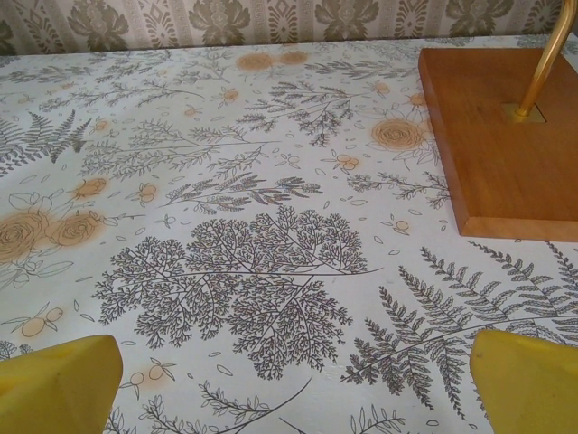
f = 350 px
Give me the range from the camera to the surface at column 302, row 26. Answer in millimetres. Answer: 395
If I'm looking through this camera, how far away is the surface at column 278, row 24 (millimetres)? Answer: 394
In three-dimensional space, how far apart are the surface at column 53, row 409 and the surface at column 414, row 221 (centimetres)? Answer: 19.9
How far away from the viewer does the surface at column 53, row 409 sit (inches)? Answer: 2.7
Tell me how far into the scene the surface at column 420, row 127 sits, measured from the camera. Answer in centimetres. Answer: 28.2
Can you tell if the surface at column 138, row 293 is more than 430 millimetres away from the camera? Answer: no
